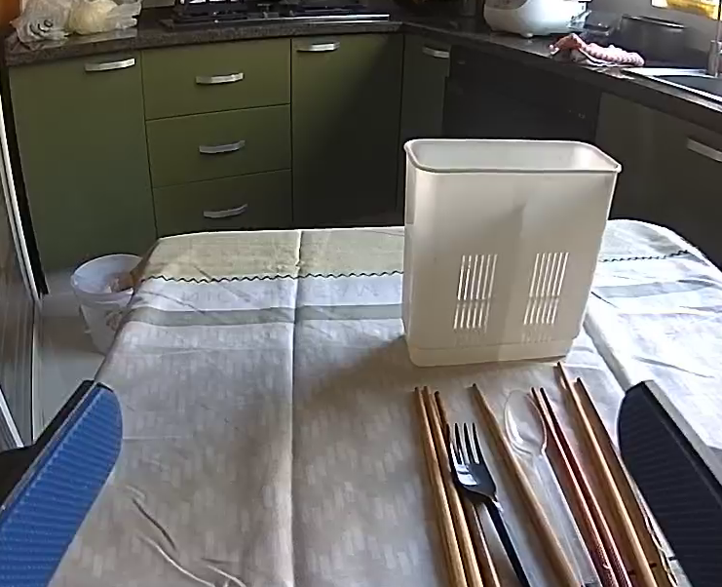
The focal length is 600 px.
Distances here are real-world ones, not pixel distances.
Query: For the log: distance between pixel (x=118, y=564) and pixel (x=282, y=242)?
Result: 1.3 feet
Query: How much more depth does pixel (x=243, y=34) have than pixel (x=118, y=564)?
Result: 4.5 feet
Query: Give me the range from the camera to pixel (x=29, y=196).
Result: 5.3 feet
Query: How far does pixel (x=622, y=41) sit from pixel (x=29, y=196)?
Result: 6.0 feet
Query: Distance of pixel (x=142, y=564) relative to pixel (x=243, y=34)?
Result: 5.5 feet
